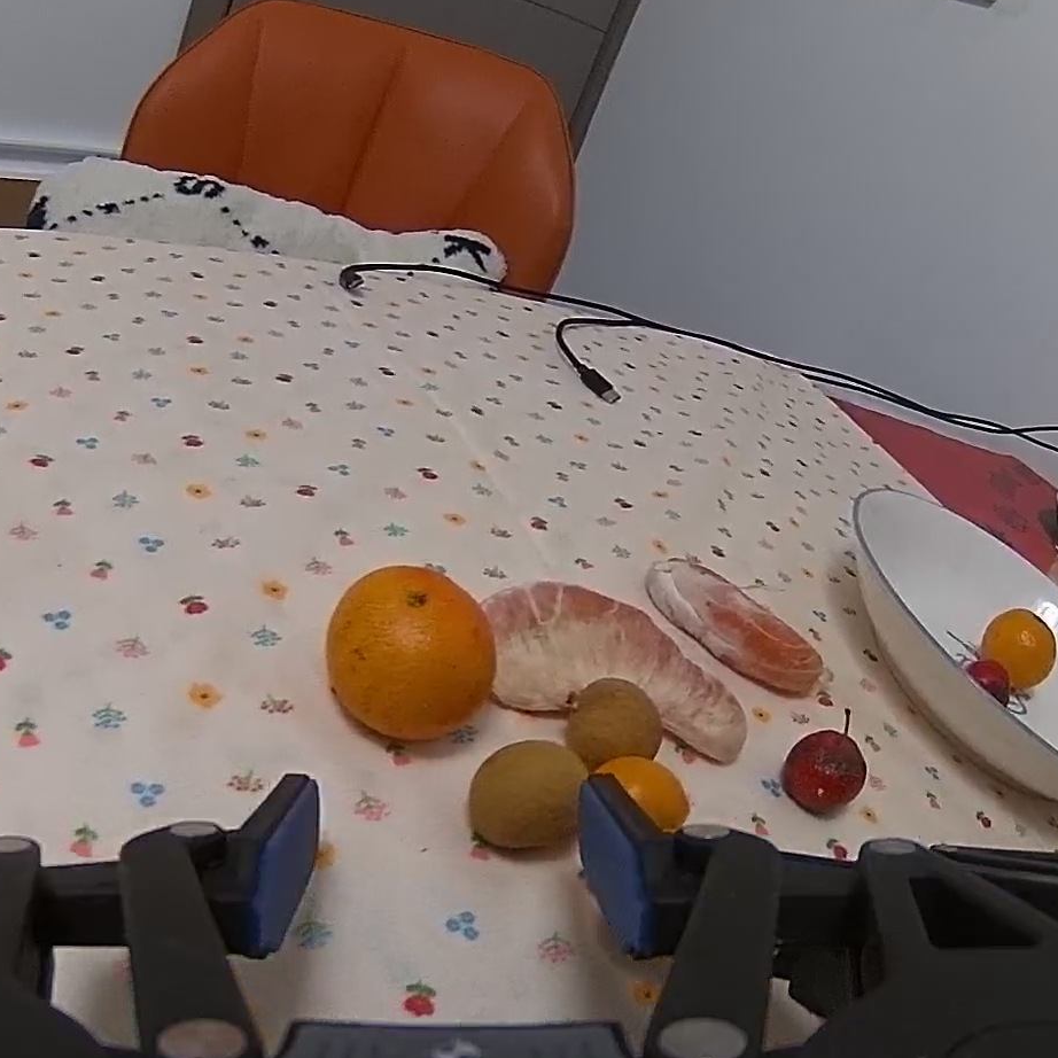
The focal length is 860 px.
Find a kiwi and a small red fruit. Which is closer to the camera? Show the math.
Kiwi: at (521, 795), depth ≈ 18.5 cm
Small red fruit: at (827, 769), depth ≈ 23.2 cm
Comparison: 18.5 < 23.2
Closer to the camera: kiwi
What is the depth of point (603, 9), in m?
1.482
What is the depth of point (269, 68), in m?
0.764
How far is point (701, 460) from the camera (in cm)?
41.8
